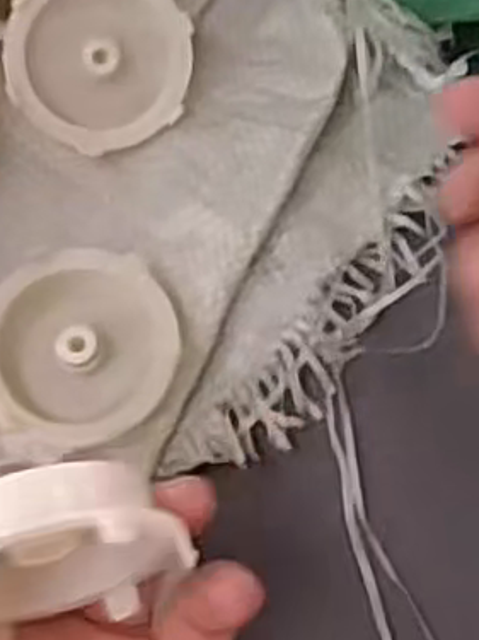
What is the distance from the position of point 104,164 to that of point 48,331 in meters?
0.063

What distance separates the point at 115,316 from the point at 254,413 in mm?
51

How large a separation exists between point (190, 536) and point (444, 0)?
7.19 inches

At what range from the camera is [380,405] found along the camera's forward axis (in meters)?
0.329

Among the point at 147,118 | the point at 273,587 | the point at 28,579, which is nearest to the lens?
the point at 28,579

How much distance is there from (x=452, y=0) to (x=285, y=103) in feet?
0.206

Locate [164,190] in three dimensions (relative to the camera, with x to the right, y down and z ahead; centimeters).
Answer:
(-2.4, -4.2, 35.8)

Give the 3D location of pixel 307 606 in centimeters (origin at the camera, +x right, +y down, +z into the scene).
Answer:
(1.9, 8.0, 32.2)

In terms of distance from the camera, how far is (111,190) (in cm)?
36.3

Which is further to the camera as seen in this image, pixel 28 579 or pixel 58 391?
pixel 58 391

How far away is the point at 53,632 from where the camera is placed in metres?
0.269

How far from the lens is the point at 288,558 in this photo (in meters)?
0.327

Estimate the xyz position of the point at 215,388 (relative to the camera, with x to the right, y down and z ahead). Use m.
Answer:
(-0.007, 0.020, 0.335)

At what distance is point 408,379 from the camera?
33.0 cm

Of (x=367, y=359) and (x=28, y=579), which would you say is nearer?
(x=28, y=579)

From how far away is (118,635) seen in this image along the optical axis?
27.4cm

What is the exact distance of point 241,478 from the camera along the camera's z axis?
33.2cm

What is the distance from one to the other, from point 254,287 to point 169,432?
0.168 feet

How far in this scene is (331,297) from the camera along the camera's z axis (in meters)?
0.339

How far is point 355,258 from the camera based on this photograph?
34.4 cm

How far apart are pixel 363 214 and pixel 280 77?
57 millimetres

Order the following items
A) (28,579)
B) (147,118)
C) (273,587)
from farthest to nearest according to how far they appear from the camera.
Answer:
(147,118) > (273,587) > (28,579)

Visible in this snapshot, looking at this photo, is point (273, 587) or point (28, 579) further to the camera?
point (273, 587)
